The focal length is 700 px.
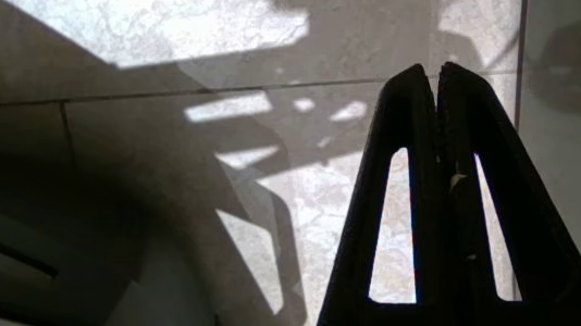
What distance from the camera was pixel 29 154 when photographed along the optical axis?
0.570 metres

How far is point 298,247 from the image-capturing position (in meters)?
0.642

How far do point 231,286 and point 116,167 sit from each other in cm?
15.5

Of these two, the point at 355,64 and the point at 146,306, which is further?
the point at 355,64

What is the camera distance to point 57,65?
53.5cm

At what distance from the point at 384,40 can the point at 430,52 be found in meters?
0.040

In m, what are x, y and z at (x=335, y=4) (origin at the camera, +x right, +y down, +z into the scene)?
(0.034, -0.119, 0.524)

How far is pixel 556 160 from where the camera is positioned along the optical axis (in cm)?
50.5

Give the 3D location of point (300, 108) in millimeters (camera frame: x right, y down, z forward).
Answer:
(9, -45, 568)

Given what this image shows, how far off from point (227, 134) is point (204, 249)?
0.383ft

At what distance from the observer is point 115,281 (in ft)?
1.356

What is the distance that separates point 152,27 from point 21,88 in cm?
10.7

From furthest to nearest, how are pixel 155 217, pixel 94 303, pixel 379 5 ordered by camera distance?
pixel 155 217 → pixel 379 5 → pixel 94 303

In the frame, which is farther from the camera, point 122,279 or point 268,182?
point 268,182

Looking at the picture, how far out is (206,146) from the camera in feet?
1.902

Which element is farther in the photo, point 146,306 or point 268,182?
point 268,182

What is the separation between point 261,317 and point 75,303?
1.055 ft

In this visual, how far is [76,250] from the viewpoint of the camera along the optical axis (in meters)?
0.417

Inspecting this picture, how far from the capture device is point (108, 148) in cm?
57.4

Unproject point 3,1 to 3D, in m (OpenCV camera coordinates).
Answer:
(-0.196, -0.113, 0.507)

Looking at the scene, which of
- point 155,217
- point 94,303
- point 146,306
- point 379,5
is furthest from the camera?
point 155,217

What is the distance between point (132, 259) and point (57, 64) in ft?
0.503

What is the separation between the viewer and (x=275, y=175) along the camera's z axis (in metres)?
0.600
